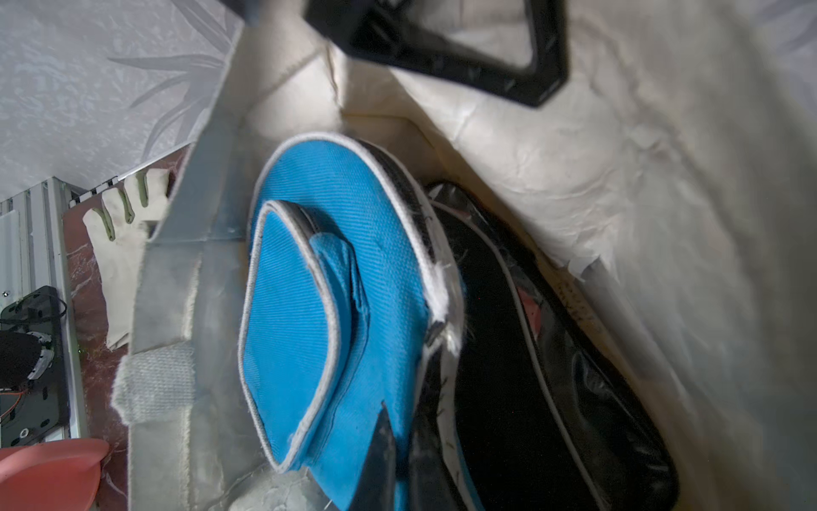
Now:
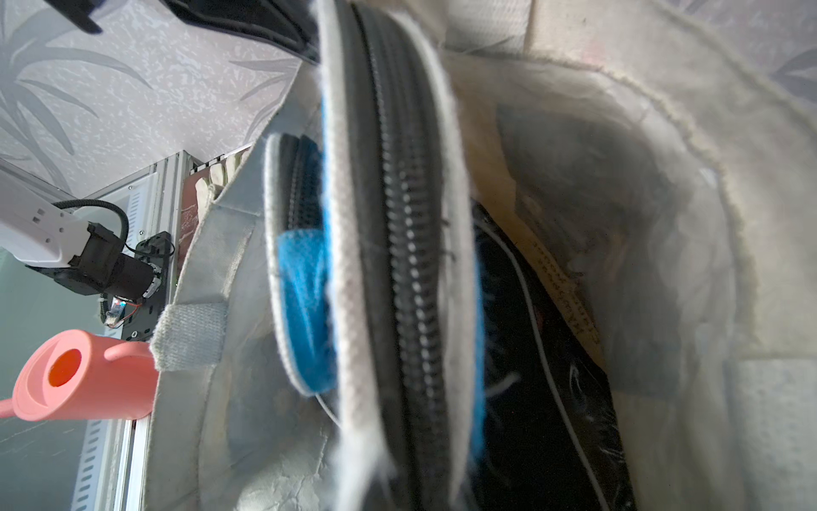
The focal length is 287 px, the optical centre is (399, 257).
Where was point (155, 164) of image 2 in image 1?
[9, 199]
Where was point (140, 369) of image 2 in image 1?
[53, 476]
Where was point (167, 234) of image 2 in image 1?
[51, 288]
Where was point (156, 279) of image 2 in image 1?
[45, 351]
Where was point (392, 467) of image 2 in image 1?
moved
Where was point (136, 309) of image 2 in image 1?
[20, 398]
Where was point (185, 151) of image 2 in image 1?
[56, 178]
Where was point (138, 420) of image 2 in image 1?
out of view
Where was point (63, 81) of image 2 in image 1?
out of view
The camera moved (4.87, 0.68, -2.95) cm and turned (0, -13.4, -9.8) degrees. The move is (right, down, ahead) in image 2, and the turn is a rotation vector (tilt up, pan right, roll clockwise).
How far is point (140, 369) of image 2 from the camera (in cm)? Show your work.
Match in image 1: (53, 476)
Lens distortion: small, but non-square pixels can throw off triangulation
Depth ~ 37.8 cm
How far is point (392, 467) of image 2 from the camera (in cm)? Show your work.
Match in image 1: it moved, so can't triangulate
Depth ~ 4.8 cm
